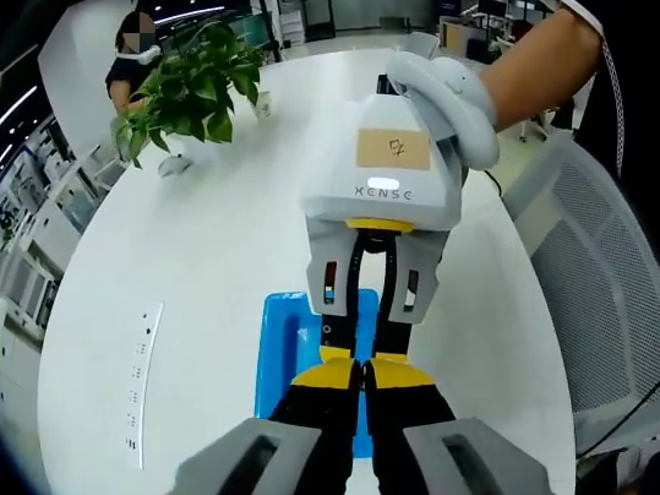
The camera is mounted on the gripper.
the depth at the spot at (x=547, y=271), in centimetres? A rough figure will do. ~30 centimetres.
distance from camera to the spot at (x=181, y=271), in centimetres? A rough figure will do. ~39 centimetres.
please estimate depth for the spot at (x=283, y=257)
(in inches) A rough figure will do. ~14 inches.
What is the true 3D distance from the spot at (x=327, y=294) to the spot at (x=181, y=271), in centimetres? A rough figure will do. ~34 centimetres.
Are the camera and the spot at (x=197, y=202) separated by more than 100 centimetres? No.
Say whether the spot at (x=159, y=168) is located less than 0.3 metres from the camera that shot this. No.
